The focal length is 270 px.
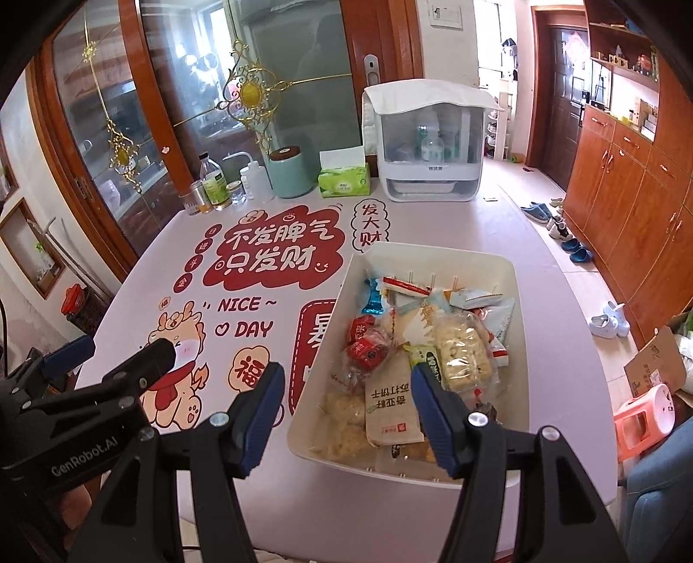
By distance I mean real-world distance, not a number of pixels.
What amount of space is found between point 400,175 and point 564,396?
53.6 cm

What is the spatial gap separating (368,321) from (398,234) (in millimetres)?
257

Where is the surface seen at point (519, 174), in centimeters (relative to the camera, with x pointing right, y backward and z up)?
(181.4, -213.3, 130.6)

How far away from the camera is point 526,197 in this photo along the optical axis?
1.840 meters

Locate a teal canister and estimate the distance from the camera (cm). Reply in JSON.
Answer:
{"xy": [290, 173], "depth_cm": 64.8}

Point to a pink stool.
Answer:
(646, 420)

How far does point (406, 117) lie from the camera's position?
0.455m

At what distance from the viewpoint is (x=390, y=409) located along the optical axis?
267 millimetres

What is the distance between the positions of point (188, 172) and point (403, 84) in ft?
2.404

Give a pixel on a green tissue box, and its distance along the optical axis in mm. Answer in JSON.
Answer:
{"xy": [344, 180], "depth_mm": 628}

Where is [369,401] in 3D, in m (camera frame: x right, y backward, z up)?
(0.026, -0.286, -0.118)

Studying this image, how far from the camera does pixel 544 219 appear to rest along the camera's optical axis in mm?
1582

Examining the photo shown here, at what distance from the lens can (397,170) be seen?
53.4 centimetres

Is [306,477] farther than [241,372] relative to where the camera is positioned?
No

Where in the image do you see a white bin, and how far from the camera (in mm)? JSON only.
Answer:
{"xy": [433, 251], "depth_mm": 376}

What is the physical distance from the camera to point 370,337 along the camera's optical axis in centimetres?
31.5

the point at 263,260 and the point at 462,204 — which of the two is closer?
the point at 263,260

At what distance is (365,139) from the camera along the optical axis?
605 mm

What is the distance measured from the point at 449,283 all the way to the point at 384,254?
117 millimetres

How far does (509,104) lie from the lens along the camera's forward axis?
1.909 meters

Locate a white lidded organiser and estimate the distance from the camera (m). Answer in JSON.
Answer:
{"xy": [429, 147], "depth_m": 0.503}

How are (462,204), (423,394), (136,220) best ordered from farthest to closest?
(136,220) → (462,204) → (423,394)

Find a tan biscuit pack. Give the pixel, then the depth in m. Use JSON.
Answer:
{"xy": [390, 412], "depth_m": 0.265}
